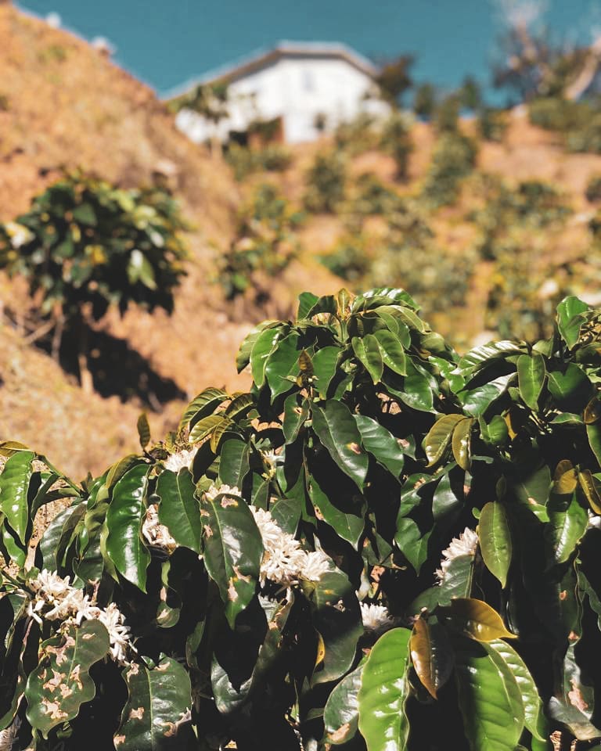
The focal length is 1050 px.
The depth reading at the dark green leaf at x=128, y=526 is 1156 millimetres.
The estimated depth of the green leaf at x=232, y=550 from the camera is 1114 millimetres.
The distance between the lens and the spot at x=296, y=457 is 1270 millimetres.
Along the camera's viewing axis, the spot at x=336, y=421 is 1227 millimetres out.
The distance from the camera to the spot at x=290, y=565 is 1160 millimetres.
